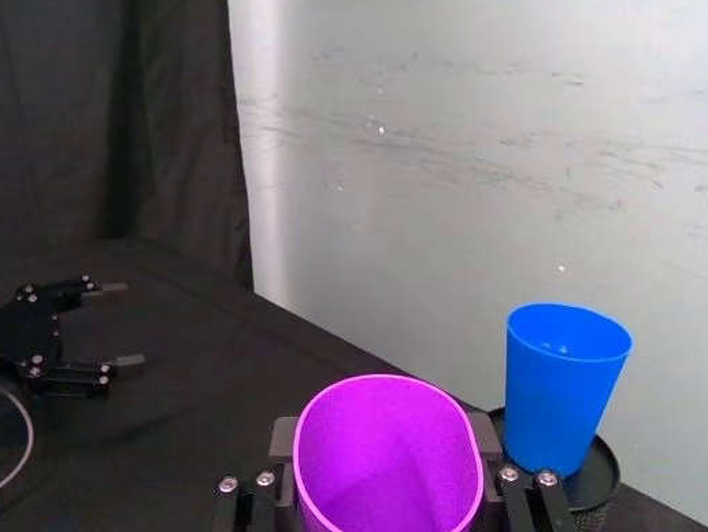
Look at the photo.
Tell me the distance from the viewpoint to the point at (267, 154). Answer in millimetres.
That's 1056mm.

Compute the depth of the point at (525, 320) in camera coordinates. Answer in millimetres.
It's about 313mm away.

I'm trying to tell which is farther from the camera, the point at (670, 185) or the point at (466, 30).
I'd go with the point at (466, 30).

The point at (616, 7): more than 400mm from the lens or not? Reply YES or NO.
YES

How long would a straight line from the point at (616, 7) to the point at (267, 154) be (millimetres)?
My estimate is 654mm.

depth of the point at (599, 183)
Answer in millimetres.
Close to 663mm.

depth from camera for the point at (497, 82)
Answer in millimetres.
Maybe 713mm.

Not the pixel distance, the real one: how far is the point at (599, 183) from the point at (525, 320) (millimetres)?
About 426mm apart.

